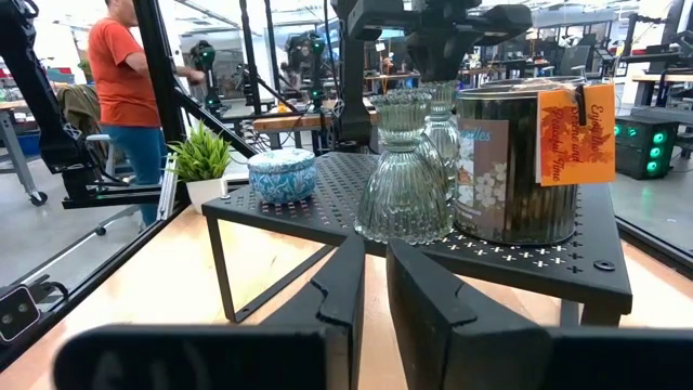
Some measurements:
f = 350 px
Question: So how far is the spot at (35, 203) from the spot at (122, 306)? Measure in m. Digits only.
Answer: 3.97

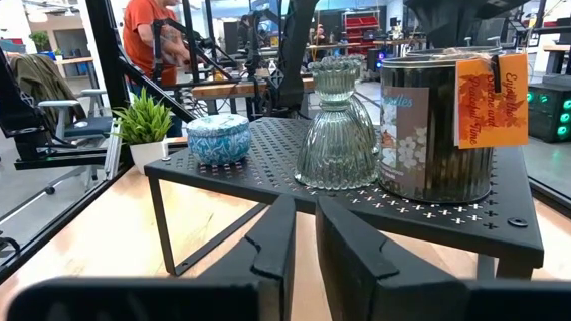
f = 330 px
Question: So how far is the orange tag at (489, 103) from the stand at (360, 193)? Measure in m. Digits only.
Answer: 0.10

